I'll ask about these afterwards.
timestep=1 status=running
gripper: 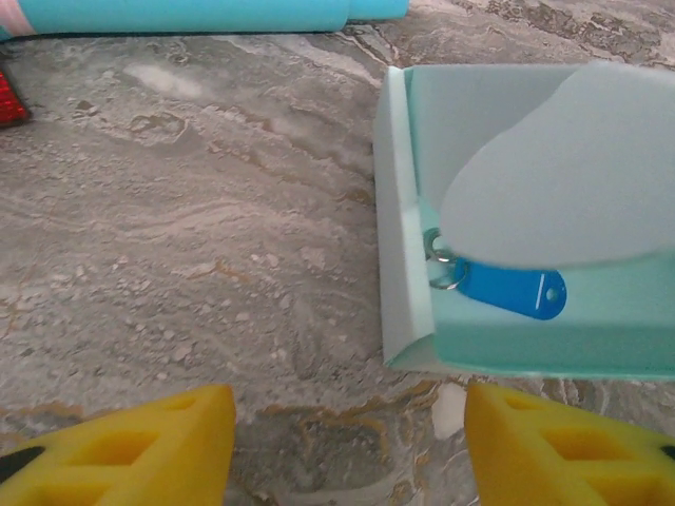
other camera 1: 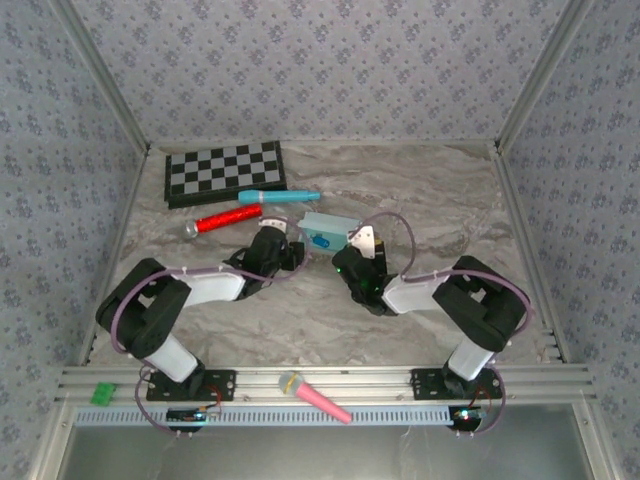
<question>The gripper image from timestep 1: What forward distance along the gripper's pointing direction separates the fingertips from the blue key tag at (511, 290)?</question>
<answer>2.8 inches.</answer>
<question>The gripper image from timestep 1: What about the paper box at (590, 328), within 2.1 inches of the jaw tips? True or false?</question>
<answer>False.</answer>
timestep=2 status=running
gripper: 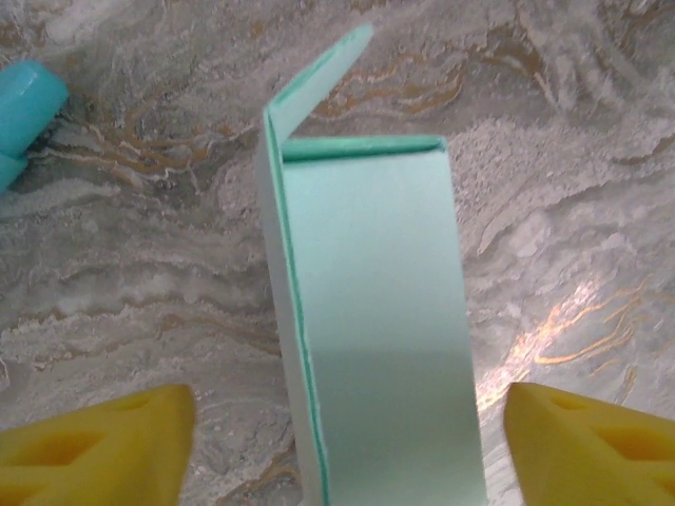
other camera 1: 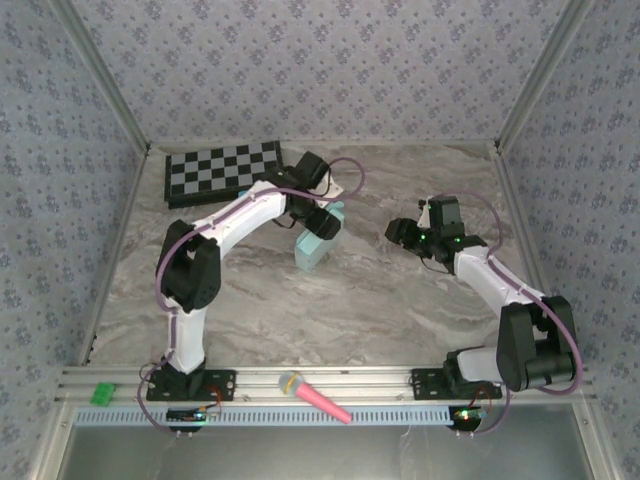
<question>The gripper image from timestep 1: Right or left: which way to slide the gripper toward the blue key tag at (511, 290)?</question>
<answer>Right.</answer>
